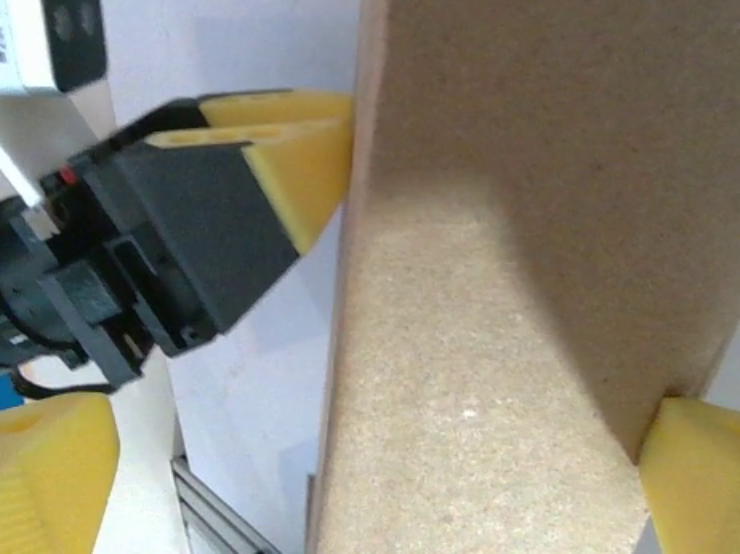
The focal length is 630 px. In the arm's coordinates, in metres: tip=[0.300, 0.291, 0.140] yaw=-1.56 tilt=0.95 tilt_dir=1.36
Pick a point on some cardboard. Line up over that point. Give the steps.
Cardboard: pixel (619, 18)
Where the gripper would land: (377, 426)
Gap right in the picture ~ 0.021 m
Gap up in the picture ~ 0.059 m
Picture right, in the arm's axes = (cos(yaw), sin(yaw)) = (cos(-1.56), sin(-1.56)) = (0.011, -1.000)
Picture up, in the arm's axes = (-sin(yaw), cos(yaw)) = (1.000, 0.011)
Move = gap right * picture right + gap up * picture up = 0.021 * (0.011, -1.000) + 0.059 * (1.000, 0.011) = (0.059, -0.020) m
Target = tip + move = (0.300, 0.291) + (0.059, -0.020) = (0.359, 0.271) m
Length of the move = sqrt(0.059**2 + (-0.020)**2) = 0.062 m
Lined up before the move (within 0.02 m)? 0.062 >= 0.02, so no
